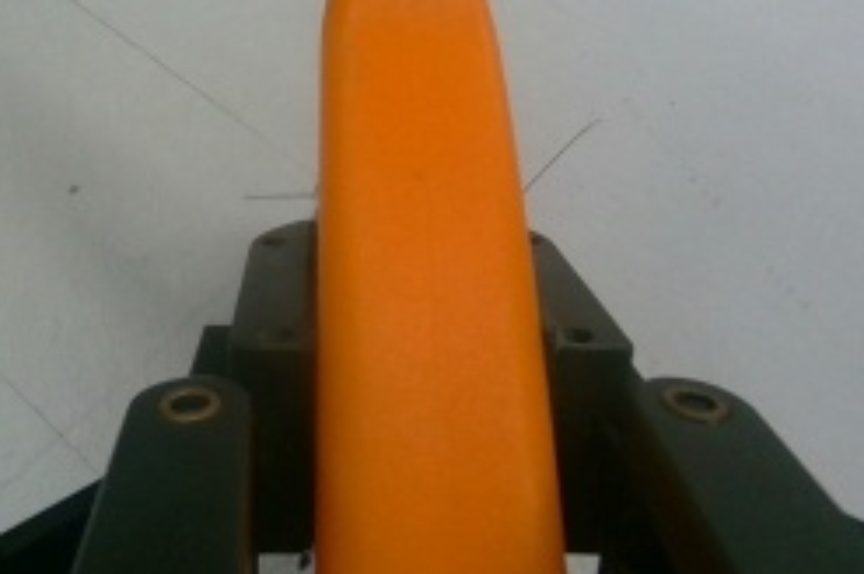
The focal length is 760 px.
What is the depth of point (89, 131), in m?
0.214
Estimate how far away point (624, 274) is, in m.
0.199
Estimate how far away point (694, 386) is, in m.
0.074
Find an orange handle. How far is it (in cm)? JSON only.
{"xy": [438, 498], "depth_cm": 6.9}
